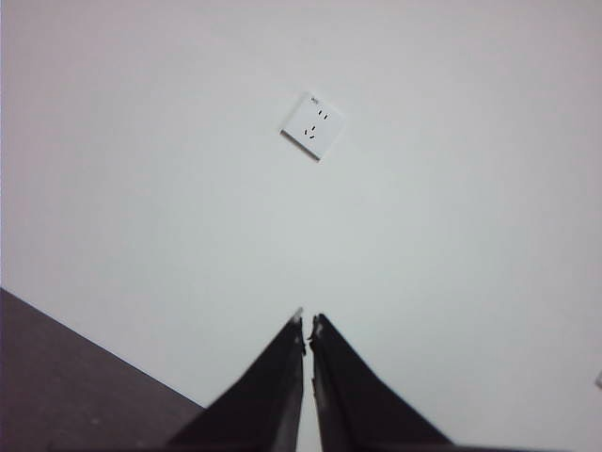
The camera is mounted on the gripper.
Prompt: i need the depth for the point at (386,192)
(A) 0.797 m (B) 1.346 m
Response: A

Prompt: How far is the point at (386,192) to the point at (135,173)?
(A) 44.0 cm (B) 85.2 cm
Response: A

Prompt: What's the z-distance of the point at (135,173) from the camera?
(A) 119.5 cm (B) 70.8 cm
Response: B

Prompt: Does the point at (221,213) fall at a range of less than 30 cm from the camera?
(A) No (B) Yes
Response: A

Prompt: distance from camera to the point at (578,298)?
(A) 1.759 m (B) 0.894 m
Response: B

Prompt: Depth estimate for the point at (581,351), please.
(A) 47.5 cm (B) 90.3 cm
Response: B

